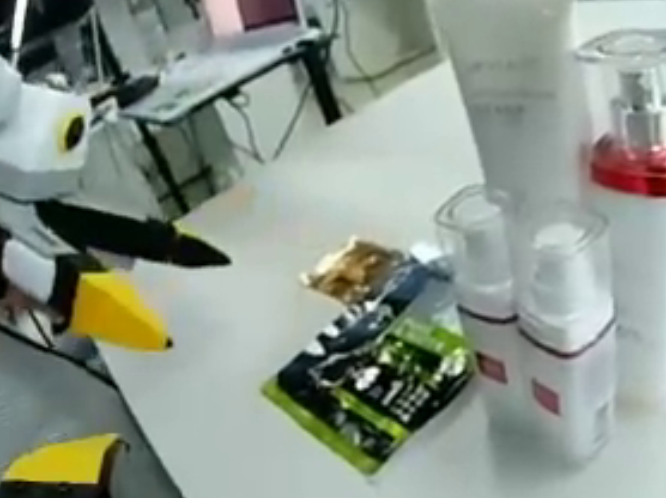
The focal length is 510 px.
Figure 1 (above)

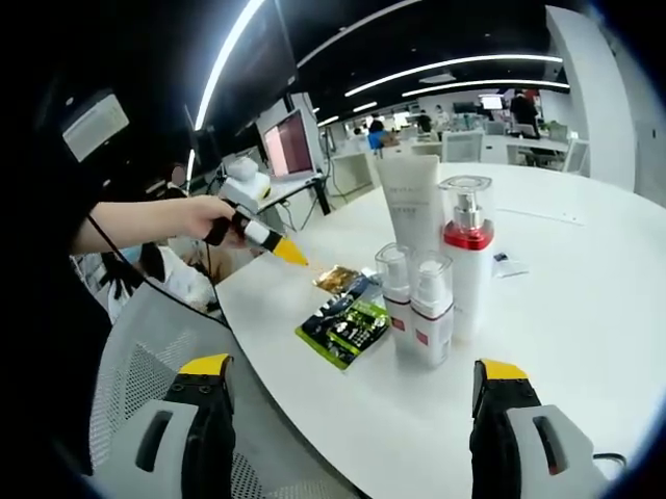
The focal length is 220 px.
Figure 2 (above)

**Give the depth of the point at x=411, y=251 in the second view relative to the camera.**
The point at x=411, y=251 in the second view sits about 17 centimetres away.

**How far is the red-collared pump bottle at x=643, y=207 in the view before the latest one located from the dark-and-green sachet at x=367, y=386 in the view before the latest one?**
18 centimetres or so.

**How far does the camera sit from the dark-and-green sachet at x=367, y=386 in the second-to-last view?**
Estimated at 28 centimetres.

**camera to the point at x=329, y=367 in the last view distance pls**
It's roughly 23 centimetres from the lens.

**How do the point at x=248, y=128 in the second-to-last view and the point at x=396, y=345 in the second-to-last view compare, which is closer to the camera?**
The point at x=396, y=345 in the second-to-last view is closest.

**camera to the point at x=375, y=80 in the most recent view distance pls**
The camera is 365 centimetres from the point at x=375, y=80 in the most recent view.

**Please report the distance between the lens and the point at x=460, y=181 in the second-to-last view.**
Approximately 45 centimetres.

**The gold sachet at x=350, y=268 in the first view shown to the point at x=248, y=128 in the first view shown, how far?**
Around 74 centimetres, point to point.

